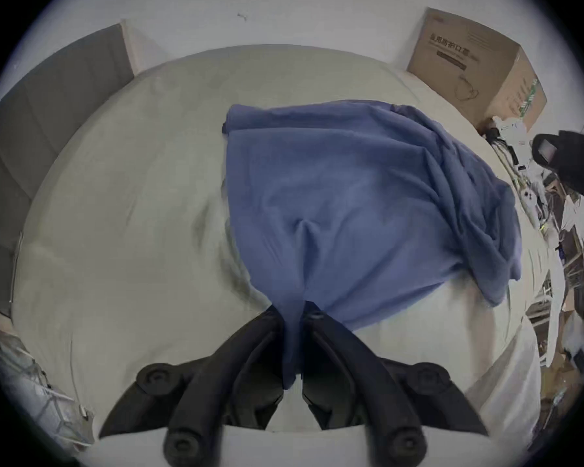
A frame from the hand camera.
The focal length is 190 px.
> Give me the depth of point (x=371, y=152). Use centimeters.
18 cm.
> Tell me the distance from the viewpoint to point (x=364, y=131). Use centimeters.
19 cm.
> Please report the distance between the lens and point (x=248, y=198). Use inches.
6 in.
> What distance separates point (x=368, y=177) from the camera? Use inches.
7 in.
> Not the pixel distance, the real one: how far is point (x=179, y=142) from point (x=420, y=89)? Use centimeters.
79 cm.
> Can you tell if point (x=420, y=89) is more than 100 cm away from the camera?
No.
